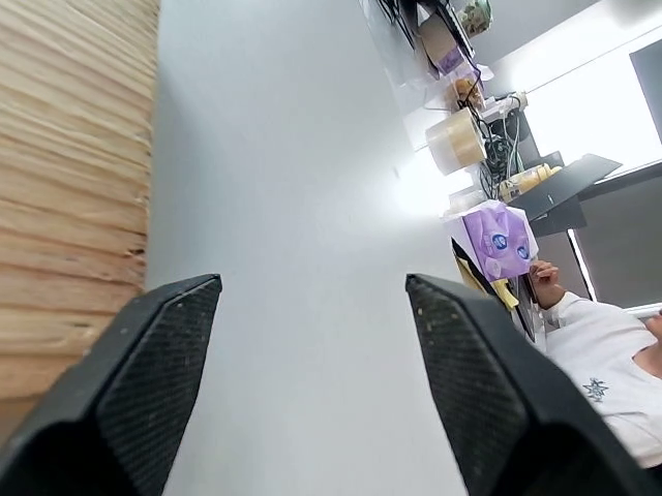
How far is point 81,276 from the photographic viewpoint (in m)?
0.08

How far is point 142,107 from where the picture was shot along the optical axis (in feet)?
0.34

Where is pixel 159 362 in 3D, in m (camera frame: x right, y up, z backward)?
(-0.035, -0.020, -0.066)

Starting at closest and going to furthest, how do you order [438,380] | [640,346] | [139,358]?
[139,358]
[438,380]
[640,346]

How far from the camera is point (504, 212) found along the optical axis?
1.529ft

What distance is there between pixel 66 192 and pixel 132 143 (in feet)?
0.09

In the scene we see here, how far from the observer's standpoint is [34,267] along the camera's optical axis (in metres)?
0.07

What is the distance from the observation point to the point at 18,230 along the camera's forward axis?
0.232 feet

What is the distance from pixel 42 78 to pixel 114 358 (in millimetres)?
84

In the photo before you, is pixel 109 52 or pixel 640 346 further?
pixel 640 346

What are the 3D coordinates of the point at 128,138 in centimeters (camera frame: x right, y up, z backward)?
(-6.1, 3.9, -9.8)

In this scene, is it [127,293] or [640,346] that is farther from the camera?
[640,346]

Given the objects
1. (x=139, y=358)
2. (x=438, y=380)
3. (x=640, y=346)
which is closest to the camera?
(x=139, y=358)

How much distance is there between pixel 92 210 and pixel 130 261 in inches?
0.65

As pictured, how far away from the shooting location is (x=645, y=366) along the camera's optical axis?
0.70m

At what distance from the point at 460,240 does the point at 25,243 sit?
0.47 m

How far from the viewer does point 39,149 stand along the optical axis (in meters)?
0.08

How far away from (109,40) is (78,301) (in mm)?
88

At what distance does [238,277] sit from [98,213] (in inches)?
2.16

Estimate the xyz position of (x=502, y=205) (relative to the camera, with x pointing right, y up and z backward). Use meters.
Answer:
(0.263, 0.090, -0.470)

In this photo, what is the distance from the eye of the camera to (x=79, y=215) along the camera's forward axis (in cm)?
8.1

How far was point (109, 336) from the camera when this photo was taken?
0.06m

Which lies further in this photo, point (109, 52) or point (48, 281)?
point (109, 52)
